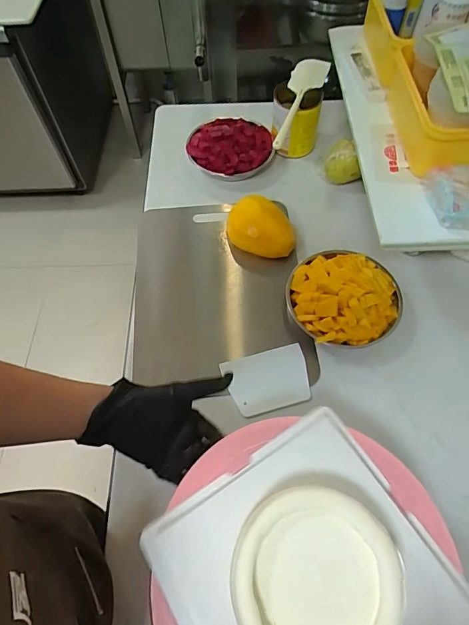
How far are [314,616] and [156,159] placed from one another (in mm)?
796

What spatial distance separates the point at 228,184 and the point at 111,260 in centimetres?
109.0

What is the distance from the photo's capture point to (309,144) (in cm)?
86.1

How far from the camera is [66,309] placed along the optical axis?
5.889ft

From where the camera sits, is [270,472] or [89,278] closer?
[270,472]

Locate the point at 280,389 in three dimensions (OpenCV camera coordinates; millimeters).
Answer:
(70, 118, 612)

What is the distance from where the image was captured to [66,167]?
2.046 meters

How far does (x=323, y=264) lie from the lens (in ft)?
2.228

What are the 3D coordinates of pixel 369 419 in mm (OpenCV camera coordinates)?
(203, 161, 601)

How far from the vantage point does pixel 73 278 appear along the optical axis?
1799 millimetres

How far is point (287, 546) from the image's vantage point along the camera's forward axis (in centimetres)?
34.3

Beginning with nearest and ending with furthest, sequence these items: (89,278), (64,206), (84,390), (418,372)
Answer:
(84,390) < (418,372) < (89,278) < (64,206)

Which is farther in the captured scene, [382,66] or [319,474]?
[382,66]

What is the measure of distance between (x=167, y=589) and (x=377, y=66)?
855 mm

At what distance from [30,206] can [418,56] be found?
2.004 metres

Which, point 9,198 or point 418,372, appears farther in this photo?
point 9,198

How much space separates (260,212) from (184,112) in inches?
16.15

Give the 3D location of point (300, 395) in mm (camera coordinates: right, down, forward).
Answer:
(100, 127, 610)

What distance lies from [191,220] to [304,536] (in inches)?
23.81

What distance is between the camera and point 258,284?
72.4 cm

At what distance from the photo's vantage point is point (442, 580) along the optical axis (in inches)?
14.32

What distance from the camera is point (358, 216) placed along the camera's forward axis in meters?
0.776

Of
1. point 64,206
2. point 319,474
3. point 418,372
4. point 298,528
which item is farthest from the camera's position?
point 64,206
